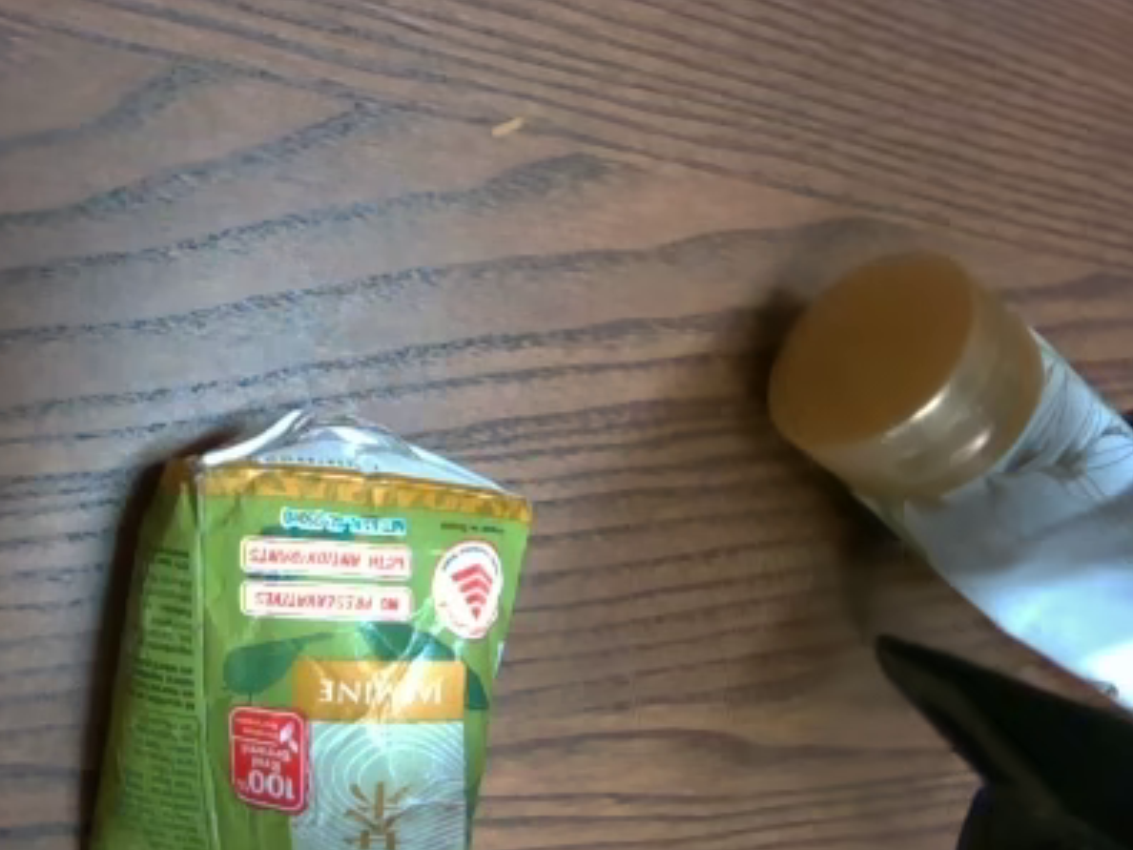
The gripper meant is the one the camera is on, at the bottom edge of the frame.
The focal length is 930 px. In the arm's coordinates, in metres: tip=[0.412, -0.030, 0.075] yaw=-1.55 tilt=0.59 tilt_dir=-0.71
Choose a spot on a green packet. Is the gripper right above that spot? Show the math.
Green packet: at (327, 562)
Where the gripper would land: (330, 742)
Offset right in the picture ≈ 0.000 m
Offset up in the picture ≈ 0.025 m
Picture right, in the arm's axes = (cos(yaw), sin(yaw)) = (cos(-1.55), sin(-1.55)) = (0.021, -1.000)
Picture up, in the arm's axes = (-sin(yaw), cos(yaw)) = (1.000, 0.021)
Move = offset right × picture right + offset up × picture up = 0.000 × (0.021, -1.000) + 0.025 × (1.000, 0.021) = (0.025, 0.001) m
New position = tip + move = (0.412, -0.030) + (0.025, 0.001) = (0.437, -0.029) m
Length of the move = √(0.025² + 0.001²) = 0.025 m
Lined up (within 0.02 m)? 0.025 ≥ 0.02, so no
